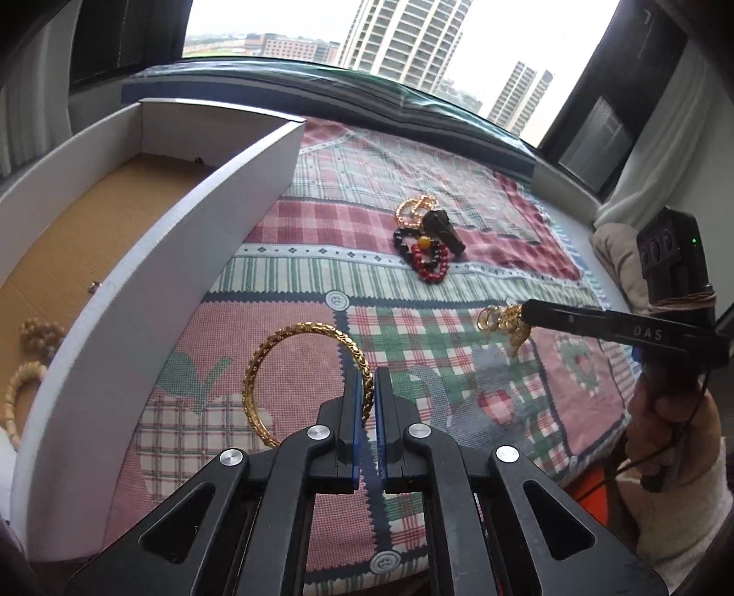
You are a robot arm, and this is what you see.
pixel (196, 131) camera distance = 0.305 m
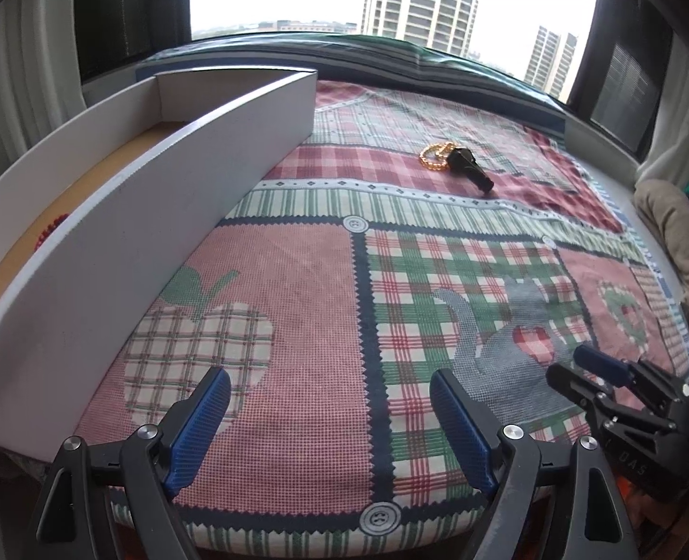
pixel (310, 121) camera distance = 0.371 m
